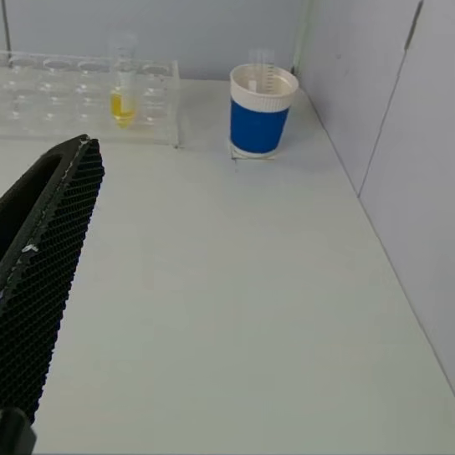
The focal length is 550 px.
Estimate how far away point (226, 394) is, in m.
0.398
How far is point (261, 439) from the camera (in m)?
0.376
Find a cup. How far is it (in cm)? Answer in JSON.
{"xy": [263, 82], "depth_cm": 62.2}
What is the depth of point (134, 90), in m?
0.600
